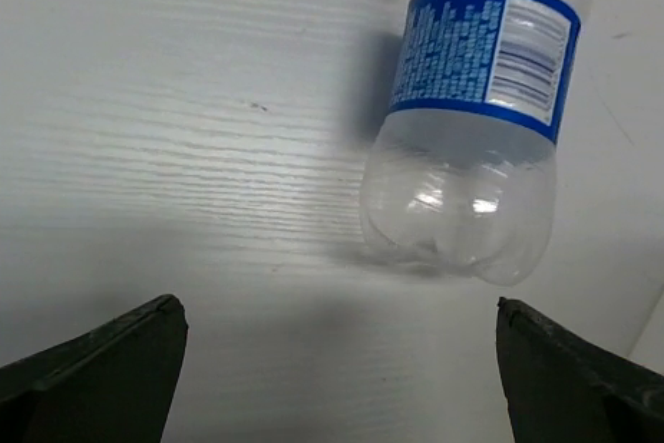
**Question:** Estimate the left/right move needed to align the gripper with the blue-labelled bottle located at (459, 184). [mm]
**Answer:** 35 millimetres right

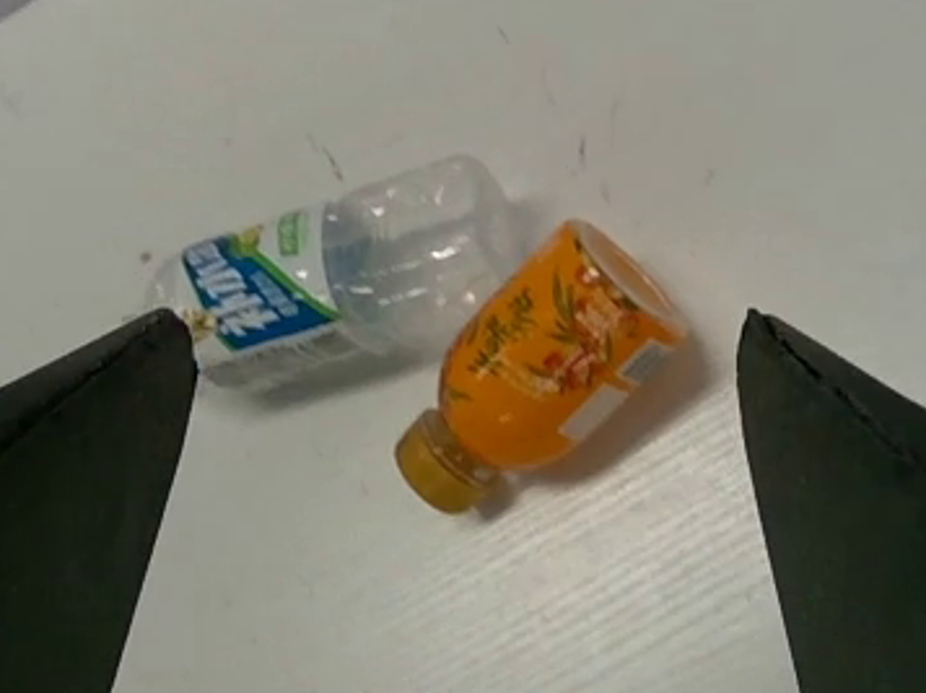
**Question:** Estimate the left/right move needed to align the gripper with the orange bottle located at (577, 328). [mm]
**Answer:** 30 millimetres right

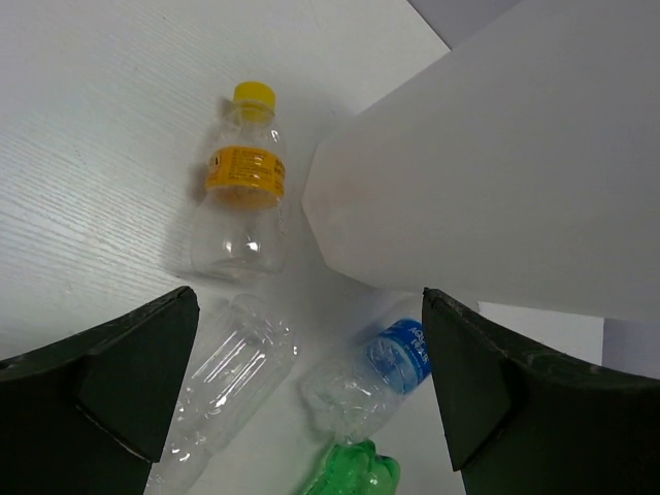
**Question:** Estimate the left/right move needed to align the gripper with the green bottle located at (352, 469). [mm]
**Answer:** 29 millimetres right

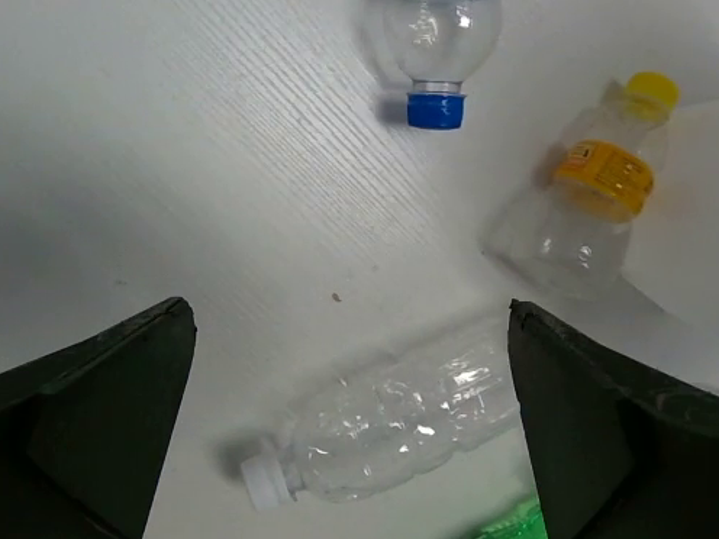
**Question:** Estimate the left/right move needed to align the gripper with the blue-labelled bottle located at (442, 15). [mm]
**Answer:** 40 millimetres right

